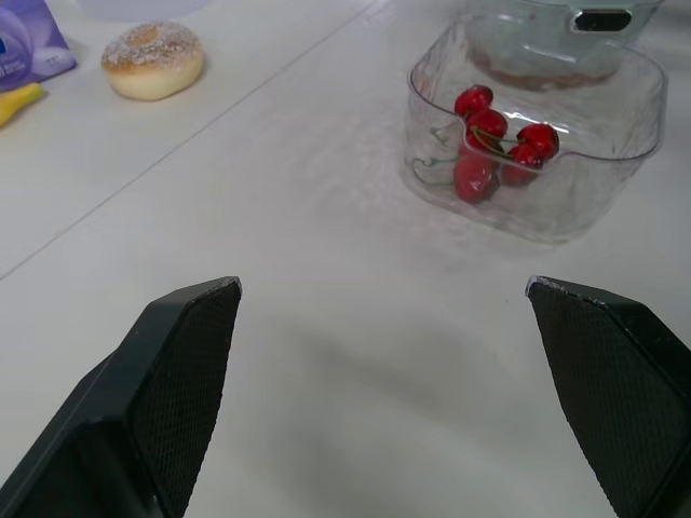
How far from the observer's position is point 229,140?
1.106 feet

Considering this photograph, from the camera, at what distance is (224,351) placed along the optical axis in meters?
0.087

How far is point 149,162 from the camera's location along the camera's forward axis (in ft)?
1.048

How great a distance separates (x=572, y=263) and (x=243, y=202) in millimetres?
219

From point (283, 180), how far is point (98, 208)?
12.7 cm

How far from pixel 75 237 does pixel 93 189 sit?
47mm

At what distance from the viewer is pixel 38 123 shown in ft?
1.141

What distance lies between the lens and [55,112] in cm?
35.7

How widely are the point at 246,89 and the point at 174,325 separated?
0.363m

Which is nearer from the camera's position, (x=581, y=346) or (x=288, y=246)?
(x=581, y=346)

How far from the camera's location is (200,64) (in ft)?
1.295

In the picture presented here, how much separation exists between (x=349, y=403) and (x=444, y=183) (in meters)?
0.176

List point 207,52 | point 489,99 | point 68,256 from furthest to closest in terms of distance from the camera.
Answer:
point 207,52 > point 489,99 > point 68,256

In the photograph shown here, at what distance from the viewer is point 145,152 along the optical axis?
32.6cm

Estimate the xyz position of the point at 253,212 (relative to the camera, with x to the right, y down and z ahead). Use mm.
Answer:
(-64, -31, 286)

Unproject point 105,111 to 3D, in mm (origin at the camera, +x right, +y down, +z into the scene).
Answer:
(-209, -126, 360)

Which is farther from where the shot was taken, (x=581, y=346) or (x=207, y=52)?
(x=207, y=52)

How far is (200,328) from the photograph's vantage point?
76 mm

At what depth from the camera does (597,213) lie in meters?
0.293

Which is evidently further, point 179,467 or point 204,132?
point 204,132

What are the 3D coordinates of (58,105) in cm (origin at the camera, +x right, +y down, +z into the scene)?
(-25.2, -13.3, 36.4)

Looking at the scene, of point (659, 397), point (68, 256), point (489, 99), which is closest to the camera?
point (659, 397)

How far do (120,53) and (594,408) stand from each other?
43.7 cm
